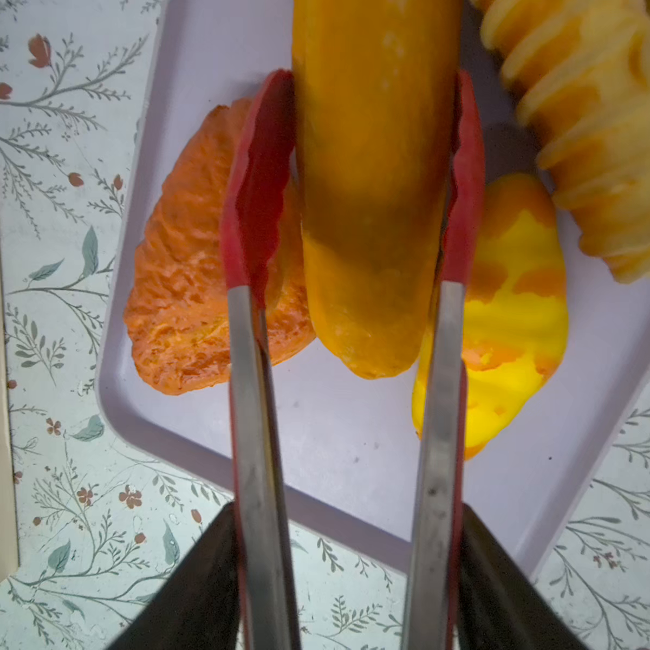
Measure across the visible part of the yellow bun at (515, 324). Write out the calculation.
Physical span ≈ 9.8 cm
Endpoints: (512, 419), (521, 174)
Span in pixels = √((521 − 512)² + (419 − 174)²) = 245 px
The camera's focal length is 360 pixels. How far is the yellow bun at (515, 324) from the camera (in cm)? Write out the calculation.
Depth = focal length × physical span / span in pixels = 360 × 9.8 / 245 = 14.4 cm
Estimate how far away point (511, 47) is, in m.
0.12
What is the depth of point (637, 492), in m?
0.19
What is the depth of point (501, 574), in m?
0.07
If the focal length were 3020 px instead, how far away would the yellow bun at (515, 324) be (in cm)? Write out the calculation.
Depth = focal length × physical span / span in pixels = 3020 × 9.8 / 245 = 120.8 cm
